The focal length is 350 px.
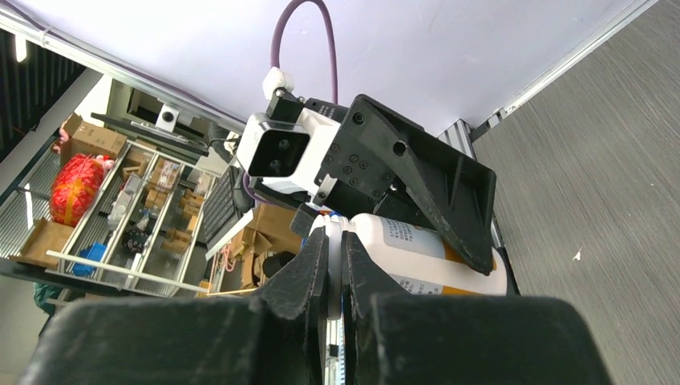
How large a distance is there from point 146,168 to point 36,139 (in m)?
1.102

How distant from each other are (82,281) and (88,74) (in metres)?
2.468

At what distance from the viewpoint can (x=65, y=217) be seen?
136.00 inches

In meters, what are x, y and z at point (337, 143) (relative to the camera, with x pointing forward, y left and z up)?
(0.238, 0.003, 0.034)

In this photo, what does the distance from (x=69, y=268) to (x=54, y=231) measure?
393 mm

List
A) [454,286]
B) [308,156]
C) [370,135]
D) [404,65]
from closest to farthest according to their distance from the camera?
1. [454,286]
2. [370,135]
3. [308,156]
4. [404,65]

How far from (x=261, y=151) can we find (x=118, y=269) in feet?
12.674

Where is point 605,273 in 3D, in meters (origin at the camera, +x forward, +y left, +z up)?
(0.451, -0.346, -0.104)

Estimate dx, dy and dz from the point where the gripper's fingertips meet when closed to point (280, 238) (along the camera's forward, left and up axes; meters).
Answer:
(2.897, 0.540, -0.377)

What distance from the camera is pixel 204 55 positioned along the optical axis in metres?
0.692

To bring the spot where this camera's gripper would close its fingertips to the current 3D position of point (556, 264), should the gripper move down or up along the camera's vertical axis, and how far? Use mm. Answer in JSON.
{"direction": "down", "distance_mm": 88}

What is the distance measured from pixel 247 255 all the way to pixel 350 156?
3.408 metres

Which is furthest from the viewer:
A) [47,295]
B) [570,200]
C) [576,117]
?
[47,295]

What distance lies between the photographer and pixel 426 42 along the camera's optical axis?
673 mm

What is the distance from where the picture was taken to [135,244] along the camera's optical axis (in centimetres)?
367.8

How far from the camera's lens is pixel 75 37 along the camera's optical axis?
66.8cm

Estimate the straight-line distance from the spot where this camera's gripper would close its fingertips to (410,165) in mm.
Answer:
72

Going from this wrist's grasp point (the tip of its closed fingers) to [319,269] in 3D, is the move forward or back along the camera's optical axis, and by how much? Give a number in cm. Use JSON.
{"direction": "back", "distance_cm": 5.5}

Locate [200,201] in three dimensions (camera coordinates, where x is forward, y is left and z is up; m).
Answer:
(4.061, 1.658, -0.094)

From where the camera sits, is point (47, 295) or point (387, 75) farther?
point (47, 295)

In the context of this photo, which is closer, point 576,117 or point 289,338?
point 289,338

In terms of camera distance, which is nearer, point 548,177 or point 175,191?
point 548,177

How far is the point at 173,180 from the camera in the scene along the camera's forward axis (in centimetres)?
407.1

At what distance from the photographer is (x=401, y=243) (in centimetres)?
17.0

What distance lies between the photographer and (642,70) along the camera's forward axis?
504mm

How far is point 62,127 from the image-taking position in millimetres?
3648

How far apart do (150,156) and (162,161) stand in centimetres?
15.3
